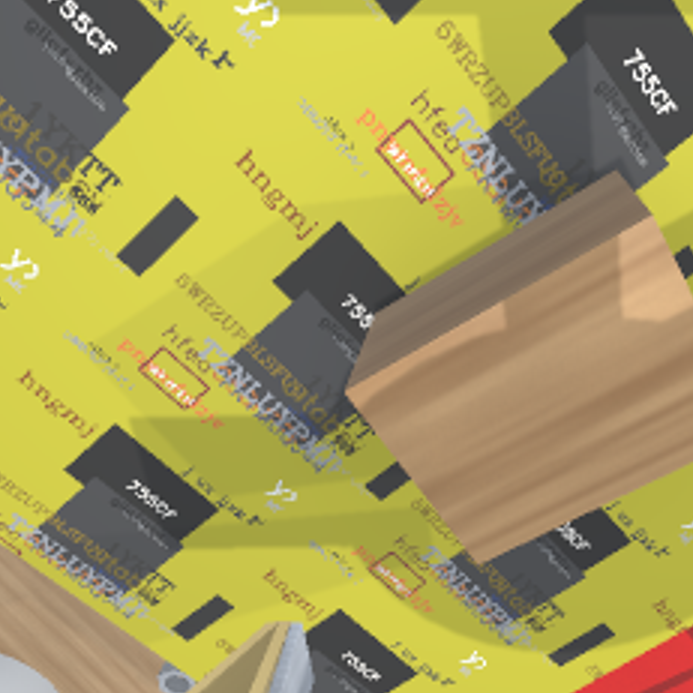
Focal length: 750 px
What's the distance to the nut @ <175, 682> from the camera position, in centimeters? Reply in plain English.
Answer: From the viewpoint of this photo, the nut @ <175, 682> is 20.6 centimeters away.
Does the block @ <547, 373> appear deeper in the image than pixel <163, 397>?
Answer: No.
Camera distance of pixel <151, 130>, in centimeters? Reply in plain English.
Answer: Pixel <151, 130> lies at roughly 12.7 centimeters from the camera.
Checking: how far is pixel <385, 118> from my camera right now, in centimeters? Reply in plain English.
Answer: The estimated depth of pixel <385, 118> from the camera is 12.0 centimeters.
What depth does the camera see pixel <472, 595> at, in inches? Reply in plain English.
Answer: The depth of pixel <472, 595> is 6.0 inches.
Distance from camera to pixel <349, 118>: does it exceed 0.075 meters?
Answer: Yes.
